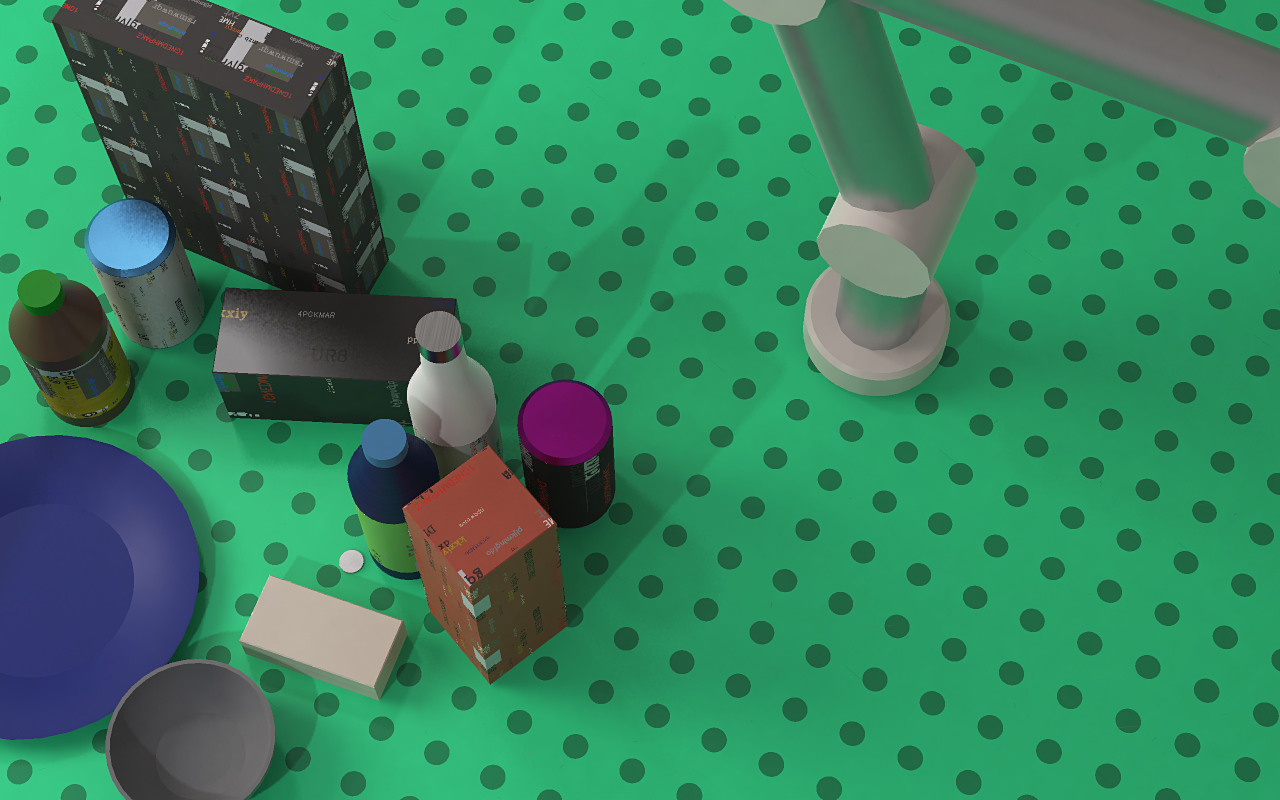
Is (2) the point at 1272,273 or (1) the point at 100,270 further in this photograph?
(2) the point at 1272,273

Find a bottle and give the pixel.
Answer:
[451, 396]

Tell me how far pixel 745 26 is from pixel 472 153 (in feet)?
0.823

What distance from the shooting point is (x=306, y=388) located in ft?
5.363

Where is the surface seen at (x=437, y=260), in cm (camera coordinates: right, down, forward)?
(-15.8, -10.9, 174.7)

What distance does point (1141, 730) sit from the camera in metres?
1.579

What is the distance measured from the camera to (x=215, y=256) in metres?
1.738

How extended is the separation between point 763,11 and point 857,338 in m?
0.390

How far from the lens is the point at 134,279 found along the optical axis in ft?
5.288

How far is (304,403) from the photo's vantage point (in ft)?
5.440

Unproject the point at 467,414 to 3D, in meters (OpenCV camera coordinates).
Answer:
(-0.117, 0.010, 1.523)

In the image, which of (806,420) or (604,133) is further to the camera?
(604,133)

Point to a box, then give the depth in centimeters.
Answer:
(232, 137), 153.8 centimeters

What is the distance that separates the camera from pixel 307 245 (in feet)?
5.382

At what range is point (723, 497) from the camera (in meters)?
1.658

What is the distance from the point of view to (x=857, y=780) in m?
1.565

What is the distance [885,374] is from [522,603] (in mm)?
339

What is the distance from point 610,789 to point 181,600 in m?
0.337
